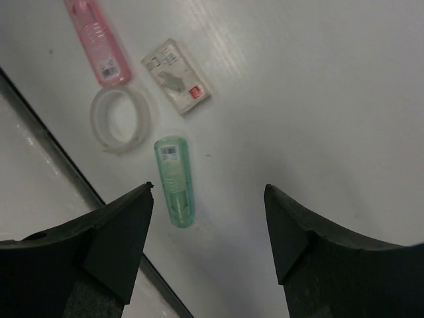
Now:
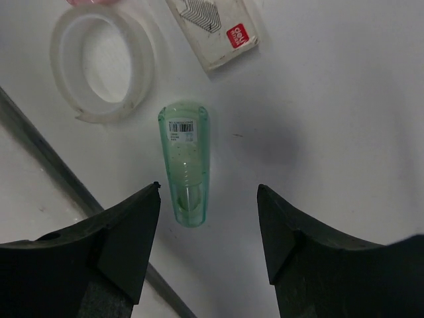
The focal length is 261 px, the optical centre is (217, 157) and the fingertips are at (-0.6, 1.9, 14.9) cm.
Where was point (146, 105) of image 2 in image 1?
[146, 142]
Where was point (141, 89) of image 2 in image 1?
[142, 129]
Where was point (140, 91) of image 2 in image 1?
[141, 130]
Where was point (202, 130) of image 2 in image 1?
[182, 151]
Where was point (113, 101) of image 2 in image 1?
[126, 140]
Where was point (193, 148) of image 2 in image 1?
[178, 164]
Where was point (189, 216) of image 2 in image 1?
[180, 217]
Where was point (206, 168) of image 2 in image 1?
[189, 179]
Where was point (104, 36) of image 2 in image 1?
[120, 102]
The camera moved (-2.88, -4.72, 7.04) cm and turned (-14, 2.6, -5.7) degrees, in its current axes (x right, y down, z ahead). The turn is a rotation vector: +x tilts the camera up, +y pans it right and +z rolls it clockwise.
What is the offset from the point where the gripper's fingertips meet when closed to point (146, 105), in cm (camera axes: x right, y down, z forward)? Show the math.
Match in image 1: (146, 142)
Lens distortion: small
Without the rotation = (146, 142) rotated by (14, -2.6, 5.7) degrees = (134, 67)
Parallax in y = 67 - 105 = -38 px
Pixels from centre = 67 - 157 = -90 px
Depth = (focal length × move down - pixels from centre × move ahead) / parallax = (261 × (-4.72) - (-90) × 7.04) / (-38) = (-1231.92 - (-633.6)) / (-38) = -598.32 / (-38) = 15.7 cm
Right of the camera = (x - centre x) × depth / focal length = (146 - 217) × 15.7 / 261 = -4.3 cm
Down from the camera = (y - centre y) × depth / focal length = (105 - 157) × 15.7 / 261 = -3.1 cm
From the fingertips = (right, down, depth) - fingertips = (-4.3, -3.1, 15.7) - (-0.6, 1.9, 14.9) = (-3.7, -5.0, 0.8) cm
Between the fingers? no
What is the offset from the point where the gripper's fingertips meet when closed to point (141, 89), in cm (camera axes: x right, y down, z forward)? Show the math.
Match in image 1: (142, 129)
Lens distortion: small
Without the rotation = (142, 129) rotated by (14, -2.6, 5.7) degrees = (131, 52)
Parallax in y = 52 - 89 = -37 px
Pixels from centre = 52 - 157 = -105 px
Depth = (focal length × move down - pixels from centre × move ahead) / parallax = (261 × (-4.72) - (-105) × 7.04) / (-37) = (-1231.92 - (-739.2)) / (-37) = -492.72 / (-37) = 13.3 cm
Right of the camera = (x - centre x) × depth / focal length = (141 - 217) × 13.3 / 261 = -3.9 cm
Down from the camera = (y - centre y) × depth / focal length = (89 - 157) × 13.3 / 261 = -3.5 cm
From the fingertips = (right, down, depth) - fingertips = (-3.9, -3.5, 13.3) - (-0.6, 1.9, 14.9) = (-3.3, -5.4, -1.6) cm
Between the fingers? no
